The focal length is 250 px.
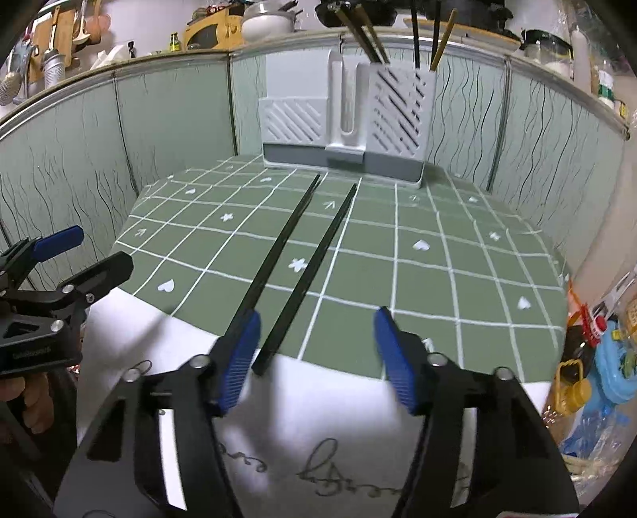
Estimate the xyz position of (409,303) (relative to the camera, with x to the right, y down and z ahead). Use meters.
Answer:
(0.065, 0.033, 0.158)

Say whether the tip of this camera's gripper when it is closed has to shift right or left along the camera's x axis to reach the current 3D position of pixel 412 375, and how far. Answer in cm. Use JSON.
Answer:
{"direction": "right", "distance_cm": 3.2}

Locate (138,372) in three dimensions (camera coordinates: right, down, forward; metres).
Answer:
(-0.063, 0.042, 0.062)

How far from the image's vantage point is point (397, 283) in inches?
6.77

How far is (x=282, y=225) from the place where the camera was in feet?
0.751

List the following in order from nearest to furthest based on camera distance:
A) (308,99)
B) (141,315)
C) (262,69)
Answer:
(141,315) < (308,99) < (262,69)

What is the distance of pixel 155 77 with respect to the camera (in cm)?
46.6

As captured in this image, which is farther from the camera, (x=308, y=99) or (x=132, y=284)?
(x=308, y=99)

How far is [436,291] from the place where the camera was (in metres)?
0.165

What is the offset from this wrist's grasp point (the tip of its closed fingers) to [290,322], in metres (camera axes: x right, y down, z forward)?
(-0.017, 0.005, 0.018)

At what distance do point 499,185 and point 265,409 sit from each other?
68.2cm

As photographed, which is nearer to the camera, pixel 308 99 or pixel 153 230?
pixel 153 230

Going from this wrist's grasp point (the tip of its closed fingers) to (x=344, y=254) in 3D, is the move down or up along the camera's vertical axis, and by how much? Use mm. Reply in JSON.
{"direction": "up", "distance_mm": 37}

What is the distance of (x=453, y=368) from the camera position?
71 mm

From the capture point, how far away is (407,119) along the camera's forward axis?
0.256 m

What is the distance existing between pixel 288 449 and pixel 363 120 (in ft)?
1.103

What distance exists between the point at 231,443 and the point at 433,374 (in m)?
0.097

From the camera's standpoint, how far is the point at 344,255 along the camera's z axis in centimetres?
19.6

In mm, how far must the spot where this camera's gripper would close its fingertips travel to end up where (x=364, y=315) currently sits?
37

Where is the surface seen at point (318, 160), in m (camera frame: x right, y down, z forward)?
(0.004, -0.134, 0.332)

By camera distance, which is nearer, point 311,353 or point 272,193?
point 311,353

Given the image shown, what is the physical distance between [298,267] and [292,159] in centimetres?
21.9

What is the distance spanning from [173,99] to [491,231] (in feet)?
2.869

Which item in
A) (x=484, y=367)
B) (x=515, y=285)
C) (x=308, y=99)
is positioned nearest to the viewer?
(x=484, y=367)

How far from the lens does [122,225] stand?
573 mm

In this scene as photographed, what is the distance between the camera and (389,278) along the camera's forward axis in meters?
0.176

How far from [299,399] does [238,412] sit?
33 millimetres
